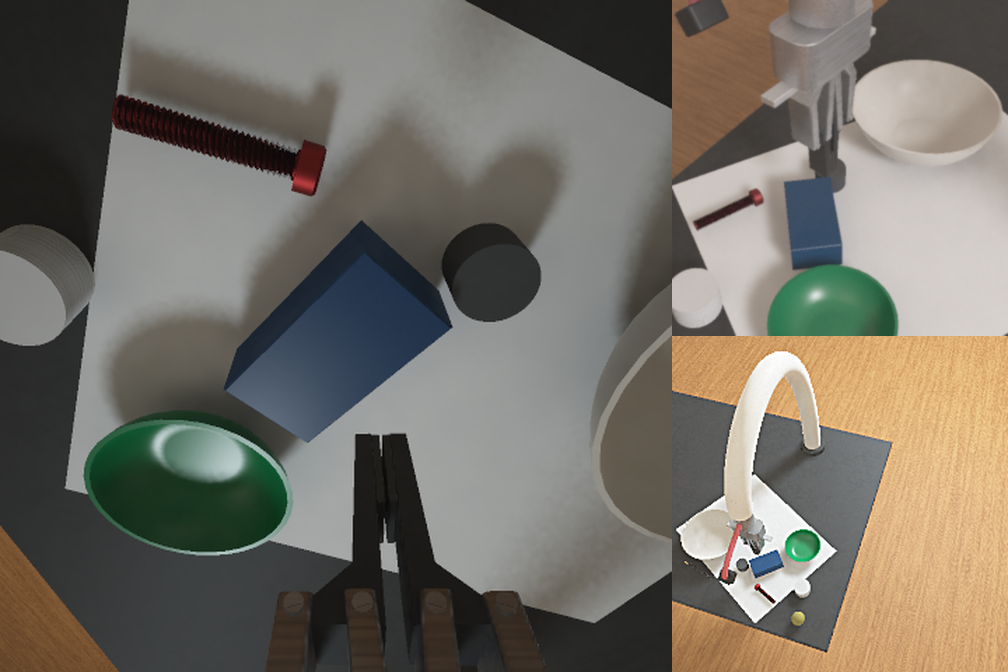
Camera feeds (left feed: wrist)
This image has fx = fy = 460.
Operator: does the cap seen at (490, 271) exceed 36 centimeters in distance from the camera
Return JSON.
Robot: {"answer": false}
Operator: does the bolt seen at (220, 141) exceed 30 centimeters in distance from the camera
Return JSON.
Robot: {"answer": false}
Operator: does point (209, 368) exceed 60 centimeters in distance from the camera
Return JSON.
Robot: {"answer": false}
